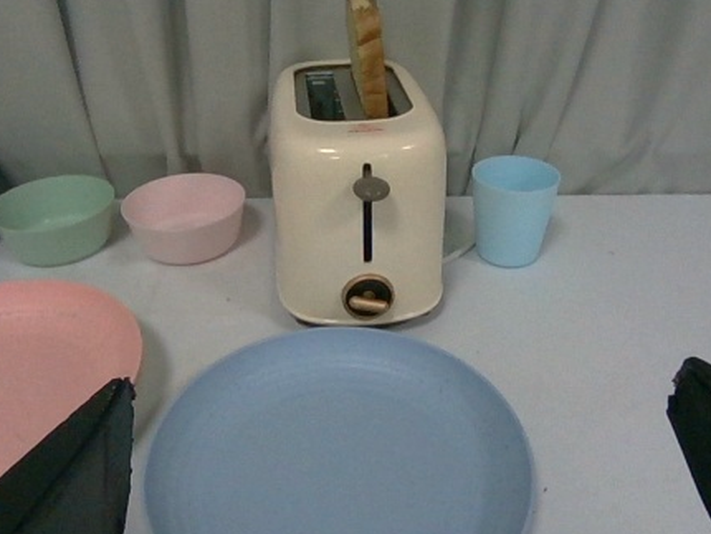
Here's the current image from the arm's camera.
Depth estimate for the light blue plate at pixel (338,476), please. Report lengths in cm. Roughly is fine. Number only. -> 40
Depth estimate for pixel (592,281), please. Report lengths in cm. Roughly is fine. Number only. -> 59
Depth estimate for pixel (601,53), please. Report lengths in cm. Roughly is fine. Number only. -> 62
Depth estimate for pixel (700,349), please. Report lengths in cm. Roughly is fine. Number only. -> 52
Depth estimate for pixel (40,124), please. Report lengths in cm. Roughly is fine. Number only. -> 65
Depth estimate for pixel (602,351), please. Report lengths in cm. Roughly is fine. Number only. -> 51
